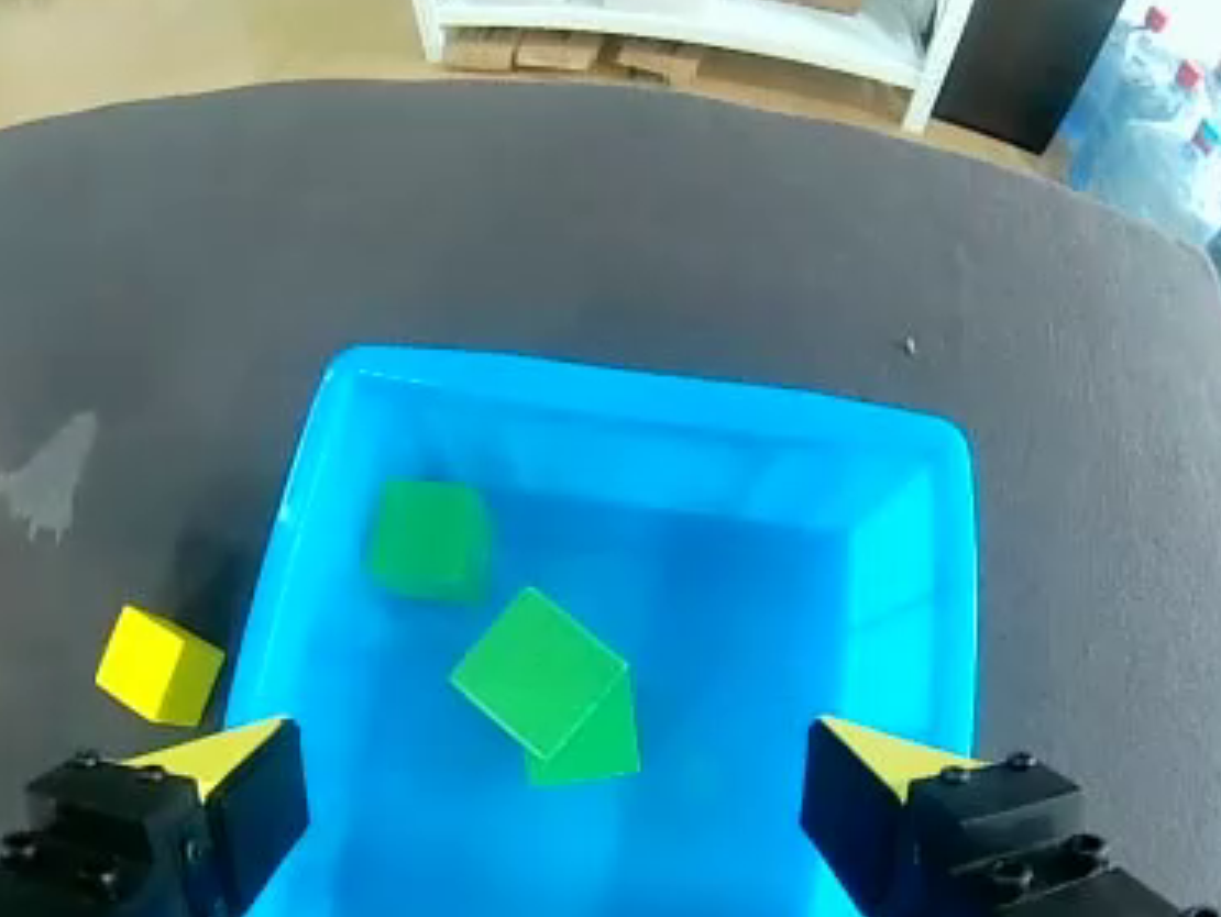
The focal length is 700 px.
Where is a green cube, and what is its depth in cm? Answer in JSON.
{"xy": [539, 674], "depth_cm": 14.9}
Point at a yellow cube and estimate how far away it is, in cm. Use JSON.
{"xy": [156, 671], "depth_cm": 18.8}
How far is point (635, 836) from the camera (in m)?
0.189
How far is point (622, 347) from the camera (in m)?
0.254
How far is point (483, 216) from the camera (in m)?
0.281
